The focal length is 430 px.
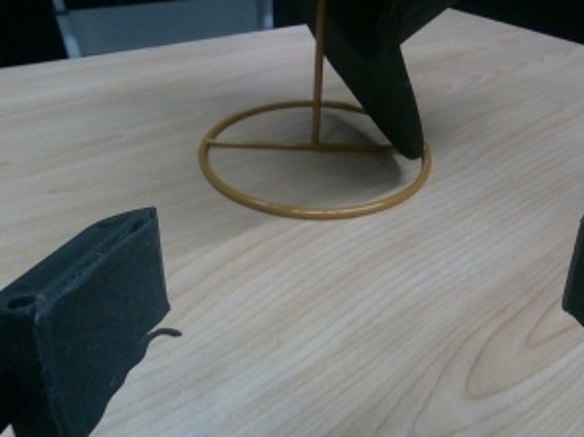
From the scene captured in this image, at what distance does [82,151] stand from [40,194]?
5.3 cm

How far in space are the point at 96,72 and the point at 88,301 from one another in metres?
0.42

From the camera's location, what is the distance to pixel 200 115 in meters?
0.35

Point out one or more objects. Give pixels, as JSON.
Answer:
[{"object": "thin golden wire stand", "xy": [317, 145]}]

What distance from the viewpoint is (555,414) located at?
0.15m

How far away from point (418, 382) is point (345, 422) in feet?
0.11

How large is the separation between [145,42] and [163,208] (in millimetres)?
1629

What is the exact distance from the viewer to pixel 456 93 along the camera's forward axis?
1.287 feet

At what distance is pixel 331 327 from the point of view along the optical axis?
7.23 inches

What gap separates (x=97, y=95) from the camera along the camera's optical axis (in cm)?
38.4

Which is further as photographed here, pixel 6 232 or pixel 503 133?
pixel 503 133

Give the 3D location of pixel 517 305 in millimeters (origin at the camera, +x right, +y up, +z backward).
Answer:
(104, -40, -191)

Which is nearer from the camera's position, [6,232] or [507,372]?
[507,372]

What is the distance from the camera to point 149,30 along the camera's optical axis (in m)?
1.64

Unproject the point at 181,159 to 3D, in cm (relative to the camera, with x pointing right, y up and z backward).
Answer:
(-7.4, 4.0, -29.7)

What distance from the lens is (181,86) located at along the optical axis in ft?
1.32

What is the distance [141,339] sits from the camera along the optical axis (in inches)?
3.37

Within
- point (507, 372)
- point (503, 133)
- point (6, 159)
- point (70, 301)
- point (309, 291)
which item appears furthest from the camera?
point (503, 133)
